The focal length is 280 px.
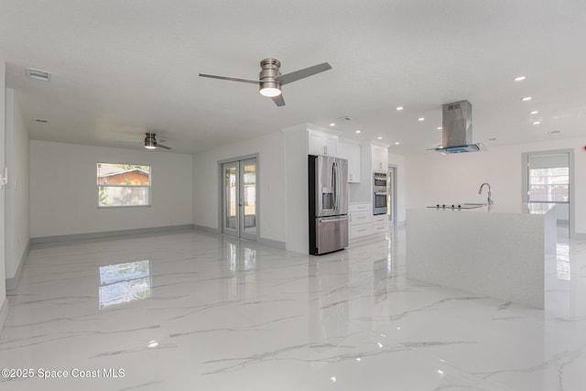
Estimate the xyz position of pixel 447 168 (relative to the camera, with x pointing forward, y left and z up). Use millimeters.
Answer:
(9547, -5177, 922)

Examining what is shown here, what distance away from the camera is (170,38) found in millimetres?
2500

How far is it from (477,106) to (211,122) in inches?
180

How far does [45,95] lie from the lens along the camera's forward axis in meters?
3.94

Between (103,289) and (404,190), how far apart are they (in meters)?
9.39

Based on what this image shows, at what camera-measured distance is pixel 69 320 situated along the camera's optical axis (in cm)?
271

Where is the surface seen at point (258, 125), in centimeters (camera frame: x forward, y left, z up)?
(573, 69, 140)

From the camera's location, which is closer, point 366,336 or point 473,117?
point 366,336

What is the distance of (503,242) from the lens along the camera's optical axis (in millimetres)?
3145

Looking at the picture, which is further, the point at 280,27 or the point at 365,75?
the point at 365,75

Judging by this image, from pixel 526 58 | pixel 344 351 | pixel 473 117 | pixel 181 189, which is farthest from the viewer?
pixel 181 189

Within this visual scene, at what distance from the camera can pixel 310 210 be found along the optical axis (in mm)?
5465

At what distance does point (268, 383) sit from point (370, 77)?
10.4ft

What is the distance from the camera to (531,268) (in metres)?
2.97

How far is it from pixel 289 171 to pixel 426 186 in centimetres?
631

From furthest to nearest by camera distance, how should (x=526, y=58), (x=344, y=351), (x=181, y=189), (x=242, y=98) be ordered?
(x=181, y=189), (x=242, y=98), (x=526, y=58), (x=344, y=351)

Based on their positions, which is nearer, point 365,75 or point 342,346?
point 342,346

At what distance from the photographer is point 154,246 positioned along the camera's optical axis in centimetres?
652

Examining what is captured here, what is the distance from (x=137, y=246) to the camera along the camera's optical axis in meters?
6.55

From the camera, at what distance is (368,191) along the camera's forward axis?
24.0ft

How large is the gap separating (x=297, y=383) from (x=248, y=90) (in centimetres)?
330

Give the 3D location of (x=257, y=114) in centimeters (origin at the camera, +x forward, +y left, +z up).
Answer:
(494, 61, 140)

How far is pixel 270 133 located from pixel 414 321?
488 centimetres
